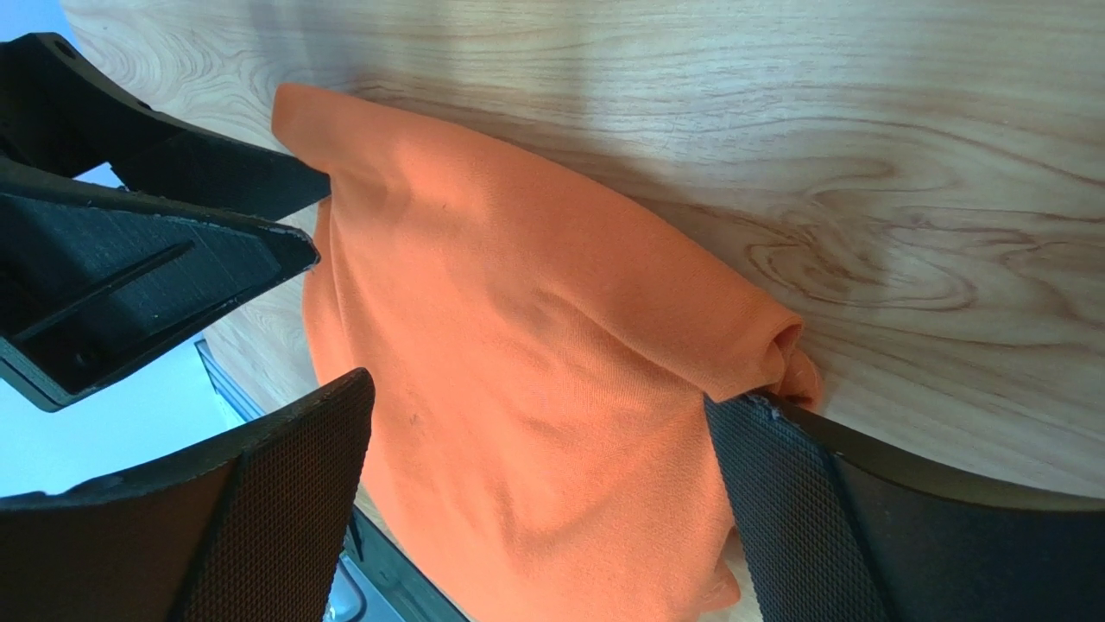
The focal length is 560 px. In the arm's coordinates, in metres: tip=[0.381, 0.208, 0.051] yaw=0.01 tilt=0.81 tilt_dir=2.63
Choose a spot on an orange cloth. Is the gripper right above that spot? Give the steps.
Orange cloth: pixel (542, 322)
Going straight down, the gripper lands at: (567, 357)
Gap right in the picture ≈ -0.009 m
Gap up in the picture ≈ 0.007 m
Picture right, in the arm's axes = (cos(yaw), sin(yaw)) = (cos(0.01), sin(0.01)) = (1.000, 0.010)
Picture up, in the arm's axes = (-sin(yaw), cos(yaw)) = (-0.010, 1.000)
Move = gap right × picture right + gap up × picture up = -0.009 × (1.000, 0.010) + 0.007 × (-0.010, 1.000) = (-0.009, 0.007) m
New position = tip + move = (0.381, 0.208) + (-0.009, 0.007) = (0.372, 0.215) m
Distance to move = √((-0.009)² + 0.007²) = 0.011 m
Lined up (within 0.02 m)? 0.011 < 0.02, so yes
